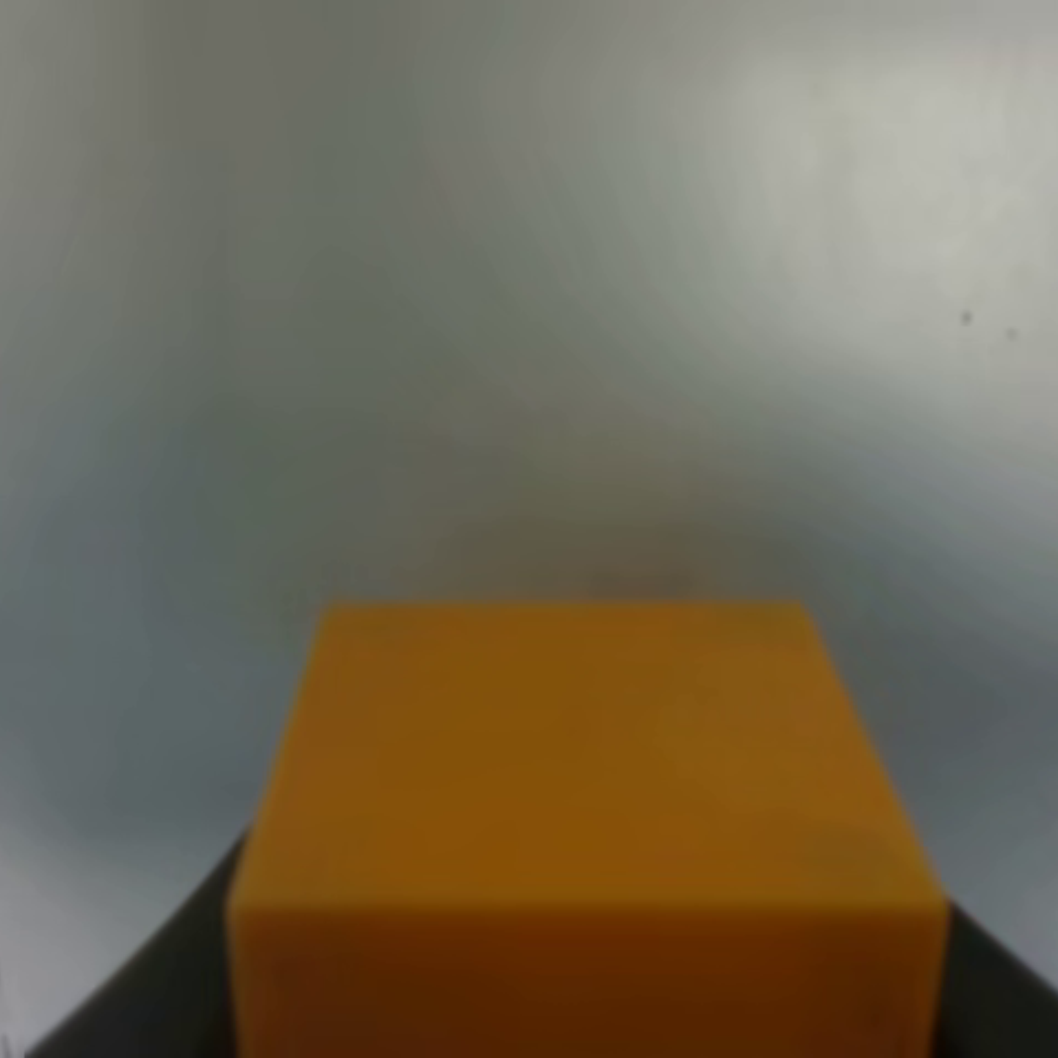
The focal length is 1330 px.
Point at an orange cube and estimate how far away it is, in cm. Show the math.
Location: (585, 816)
Edge pixels: (252, 830), (911, 830)
Apparent span = 911 − 252 = 659 px
True span ≈ 3.8 cm
Depth = focal length × true span ÷ apparent span = 1330 × 3.8 ÷ 659 = 7.7 cm
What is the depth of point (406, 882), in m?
0.072
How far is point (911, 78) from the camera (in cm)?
11.3
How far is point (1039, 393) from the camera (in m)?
0.121
